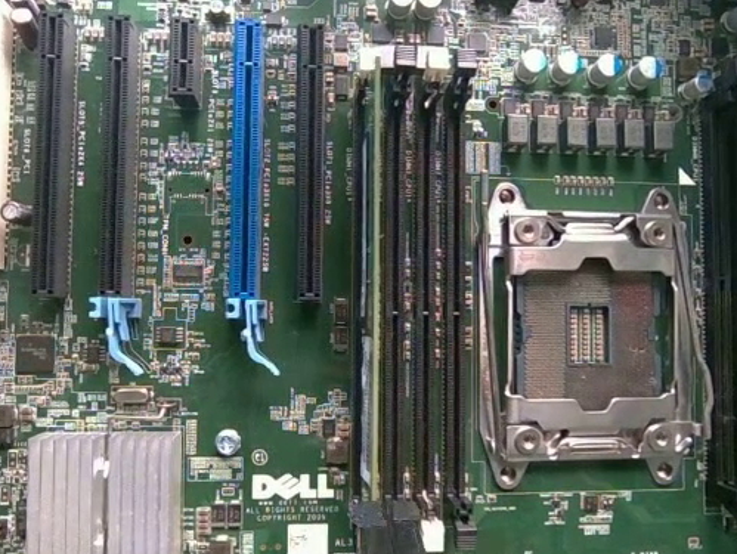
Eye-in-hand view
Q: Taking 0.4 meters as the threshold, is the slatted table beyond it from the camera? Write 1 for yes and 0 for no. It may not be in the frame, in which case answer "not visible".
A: not visible
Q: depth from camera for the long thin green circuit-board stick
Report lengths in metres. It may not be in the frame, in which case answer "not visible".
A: 0.193
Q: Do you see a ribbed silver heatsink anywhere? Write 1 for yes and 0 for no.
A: 1
